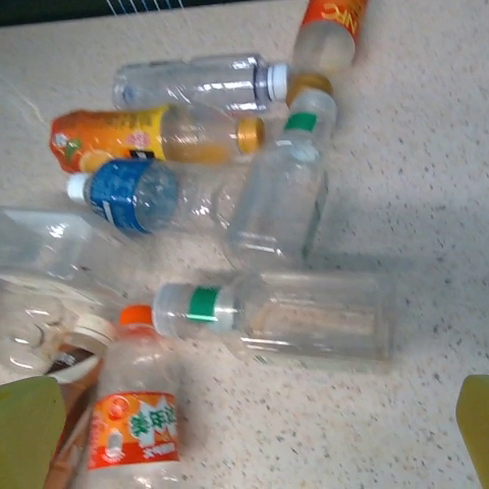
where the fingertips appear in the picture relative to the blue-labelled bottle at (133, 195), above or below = below
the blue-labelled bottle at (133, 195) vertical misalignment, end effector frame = down by 1.2 inches
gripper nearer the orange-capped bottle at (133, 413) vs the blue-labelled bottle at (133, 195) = the orange-capped bottle
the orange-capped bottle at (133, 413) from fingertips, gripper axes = left by 2.9 inches / down by 4.9 inches / forward by 4.1 inches
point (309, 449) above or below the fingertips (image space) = below
